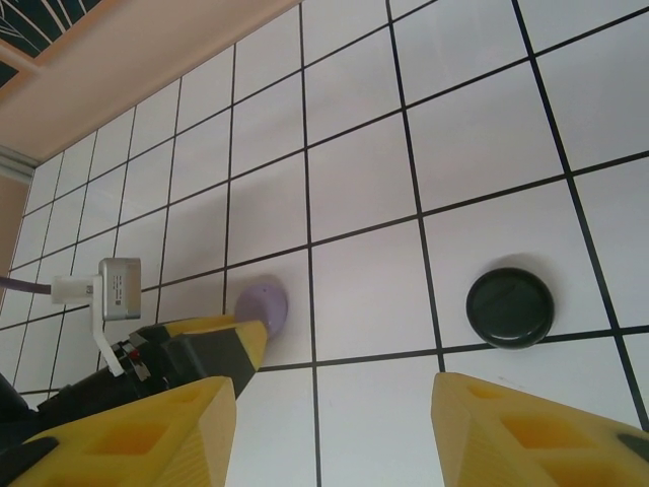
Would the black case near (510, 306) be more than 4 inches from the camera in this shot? Yes
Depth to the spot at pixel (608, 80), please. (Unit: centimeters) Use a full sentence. From the viewpoint of this photo, the spot at pixel (608, 80) is 25.9 centimeters away.
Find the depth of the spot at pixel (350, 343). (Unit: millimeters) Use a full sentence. The spot at pixel (350, 343) has a depth from the camera of 303 millimeters.
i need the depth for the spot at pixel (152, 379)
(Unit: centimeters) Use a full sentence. The camera sees the spot at pixel (152, 379) at a depth of 25.8 centimeters.
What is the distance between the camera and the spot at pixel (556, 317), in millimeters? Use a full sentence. The spot at pixel (556, 317) is at a depth of 237 millimeters.
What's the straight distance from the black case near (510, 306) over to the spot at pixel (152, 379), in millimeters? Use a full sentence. Between the black case near (510, 306) and the spot at pixel (152, 379), the distance is 228 millimeters.
